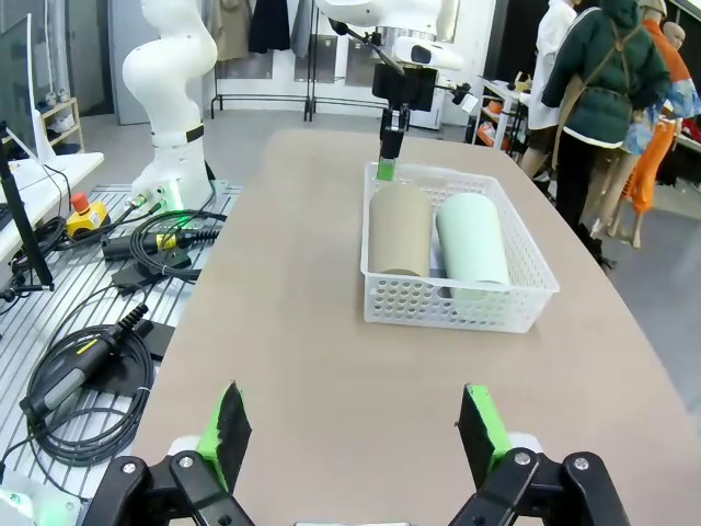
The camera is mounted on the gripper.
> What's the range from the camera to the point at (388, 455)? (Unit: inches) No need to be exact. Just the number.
12
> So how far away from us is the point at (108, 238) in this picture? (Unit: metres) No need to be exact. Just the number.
0.73
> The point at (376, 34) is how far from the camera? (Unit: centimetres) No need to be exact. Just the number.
46
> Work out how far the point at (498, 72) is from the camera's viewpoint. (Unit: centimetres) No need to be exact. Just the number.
327
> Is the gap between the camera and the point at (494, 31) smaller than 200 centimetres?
No.
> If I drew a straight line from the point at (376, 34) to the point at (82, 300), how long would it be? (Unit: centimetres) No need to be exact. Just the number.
65
